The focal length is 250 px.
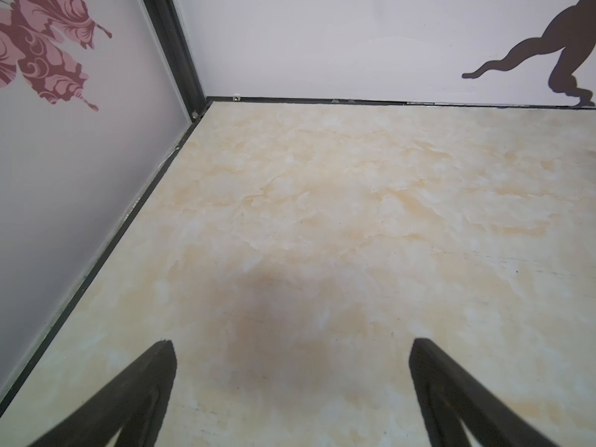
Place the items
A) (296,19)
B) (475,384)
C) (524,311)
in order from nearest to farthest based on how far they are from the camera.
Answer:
(475,384), (524,311), (296,19)

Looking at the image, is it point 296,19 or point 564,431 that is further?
point 296,19

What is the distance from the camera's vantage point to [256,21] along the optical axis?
1.249 feet

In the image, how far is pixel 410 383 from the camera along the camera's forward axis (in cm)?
18.2

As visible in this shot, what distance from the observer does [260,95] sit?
461mm

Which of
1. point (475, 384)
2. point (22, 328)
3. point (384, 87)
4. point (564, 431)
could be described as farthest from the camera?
point (384, 87)

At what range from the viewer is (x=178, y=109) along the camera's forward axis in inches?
17.33

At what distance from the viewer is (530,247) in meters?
0.241

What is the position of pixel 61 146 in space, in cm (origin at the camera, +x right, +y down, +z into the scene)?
(-27.5, -8.3, 27.5)

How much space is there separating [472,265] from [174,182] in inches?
13.16

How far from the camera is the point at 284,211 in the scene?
0.276 meters

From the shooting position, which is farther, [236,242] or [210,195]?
[210,195]

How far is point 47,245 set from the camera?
0.267 metres

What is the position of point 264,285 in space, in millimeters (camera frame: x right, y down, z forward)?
(-31, 52, 226)

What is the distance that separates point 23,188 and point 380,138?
1.364ft

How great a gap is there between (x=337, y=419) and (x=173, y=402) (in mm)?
116

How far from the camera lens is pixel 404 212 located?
0.879 ft

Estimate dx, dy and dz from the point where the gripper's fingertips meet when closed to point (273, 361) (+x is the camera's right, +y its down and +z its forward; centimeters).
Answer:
(-1.5, 5.0, 9.5)

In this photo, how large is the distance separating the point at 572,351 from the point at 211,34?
55.3cm

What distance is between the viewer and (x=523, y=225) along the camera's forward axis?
25.4 centimetres

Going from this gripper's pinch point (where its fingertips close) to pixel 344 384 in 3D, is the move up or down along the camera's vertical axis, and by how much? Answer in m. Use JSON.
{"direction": "down", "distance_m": 0.060}

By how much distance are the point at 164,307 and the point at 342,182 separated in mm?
220

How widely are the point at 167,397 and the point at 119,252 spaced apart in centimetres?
21.1

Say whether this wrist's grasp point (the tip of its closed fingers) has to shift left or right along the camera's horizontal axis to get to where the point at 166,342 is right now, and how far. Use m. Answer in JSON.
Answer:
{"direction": "left", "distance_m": 0.046}

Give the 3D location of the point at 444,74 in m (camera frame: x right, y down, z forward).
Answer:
(0.231, -0.221, 0.397)

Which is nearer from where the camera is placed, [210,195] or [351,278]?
[351,278]

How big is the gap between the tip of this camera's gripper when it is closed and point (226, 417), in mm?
117
